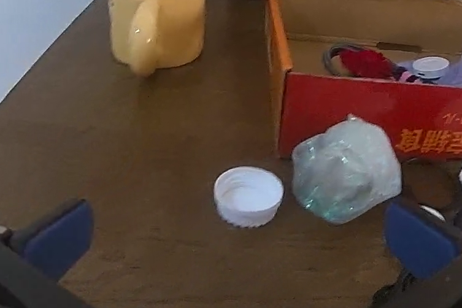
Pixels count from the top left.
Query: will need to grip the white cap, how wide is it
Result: Approx. 42 mm.
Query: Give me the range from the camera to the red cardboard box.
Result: Approx. 303 mm.
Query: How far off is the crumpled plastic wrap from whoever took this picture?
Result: Approx. 253 mm.
